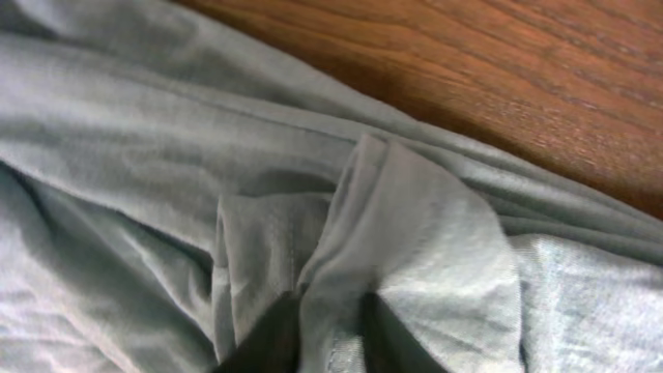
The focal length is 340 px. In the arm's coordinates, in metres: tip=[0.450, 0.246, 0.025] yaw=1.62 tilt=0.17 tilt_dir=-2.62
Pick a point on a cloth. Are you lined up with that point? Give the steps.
Cloth: at (218, 184)
Where the gripper would land: (327, 309)
Error right in the picture ≈ -0.038 m
Error up in the picture ≈ 0.030 m
Picture right, in the arm's axes = (cos(yaw), sin(yaw)) = (cos(1.62), sin(1.62)) = (-0.049, 0.999)
Picture up, in the arm's axes = (-sin(yaw), cos(yaw)) = (-0.999, -0.049)
Move = error right × picture right + error up × picture up = -0.038 × (-0.049, 0.999) + 0.030 × (-0.999, -0.049) = (-0.028, -0.039) m
Target = tip + move = (0.450, 0.246) + (-0.028, -0.039) = (0.422, 0.207) m
Length of the move = √((-0.028)² + (-0.039)²) = 0.048 m
Lined up (within 0.02 m)? 0.048 ≥ 0.02, so no
